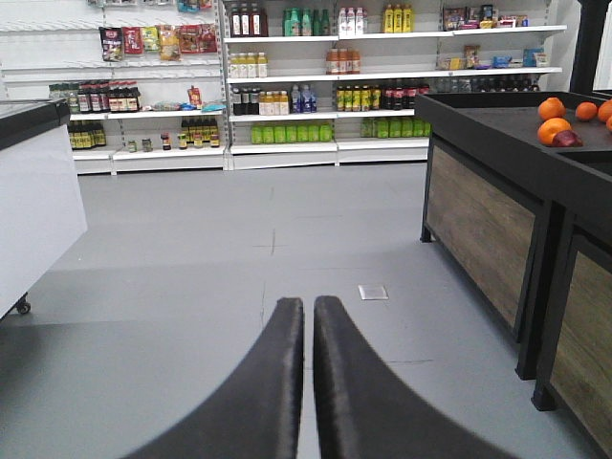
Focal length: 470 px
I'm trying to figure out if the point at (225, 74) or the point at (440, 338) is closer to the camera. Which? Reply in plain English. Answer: Between the point at (225, 74) and the point at (440, 338), the one closer to the camera is the point at (440, 338).
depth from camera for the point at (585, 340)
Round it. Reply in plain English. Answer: The z-distance from the camera to the point at (585, 340) is 113 centimetres.
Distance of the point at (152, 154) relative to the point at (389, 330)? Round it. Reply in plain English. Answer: Straight-line distance, the point at (389, 330) to the point at (152, 154): 278 centimetres.
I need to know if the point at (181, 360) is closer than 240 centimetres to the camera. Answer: Yes
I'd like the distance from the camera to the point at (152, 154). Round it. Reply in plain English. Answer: The camera is separated from the point at (152, 154) by 387 centimetres.
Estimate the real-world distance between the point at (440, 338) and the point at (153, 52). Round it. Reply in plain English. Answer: Measured in 3D, the distance from the point at (440, 338) to the point at (153, 52) is 333 centimetres.
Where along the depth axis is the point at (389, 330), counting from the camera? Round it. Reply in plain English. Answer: The point at (389, 330) appears at a camera distance of 175 centimetres.
